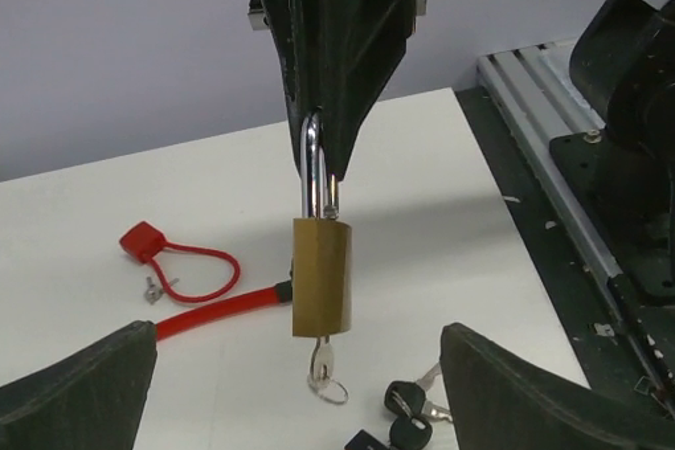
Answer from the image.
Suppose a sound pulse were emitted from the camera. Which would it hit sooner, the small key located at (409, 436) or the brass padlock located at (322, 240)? the brass padlock
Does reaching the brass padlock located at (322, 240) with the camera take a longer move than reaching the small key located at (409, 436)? no
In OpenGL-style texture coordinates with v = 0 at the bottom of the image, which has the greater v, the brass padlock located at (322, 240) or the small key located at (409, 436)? the brass padlock
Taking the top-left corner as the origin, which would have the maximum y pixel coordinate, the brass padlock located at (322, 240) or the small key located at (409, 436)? the small key
